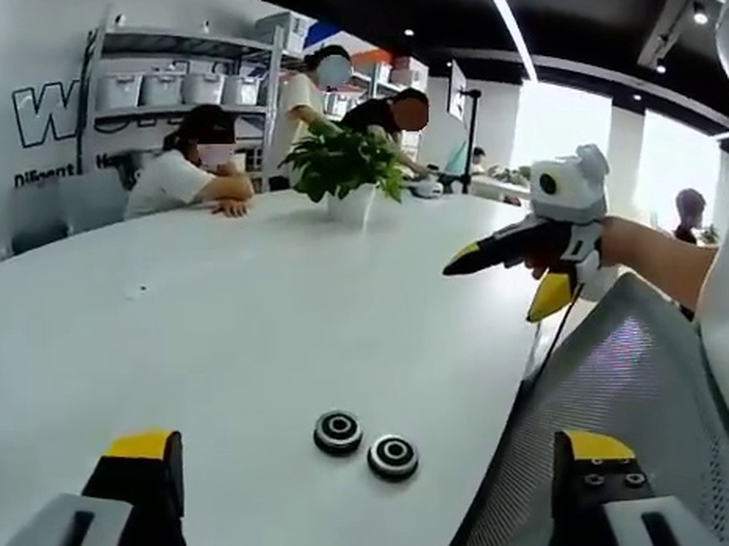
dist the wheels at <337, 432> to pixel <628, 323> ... 0.298 meters
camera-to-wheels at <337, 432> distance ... 0.263 meters
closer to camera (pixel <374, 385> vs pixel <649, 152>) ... pixel <374, 385>
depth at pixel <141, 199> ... 1.015 meters
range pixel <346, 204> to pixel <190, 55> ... 2.471 meters
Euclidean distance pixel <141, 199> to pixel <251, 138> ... 2.093 meters
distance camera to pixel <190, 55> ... 2.084 meters
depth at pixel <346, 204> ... 0.973 meters
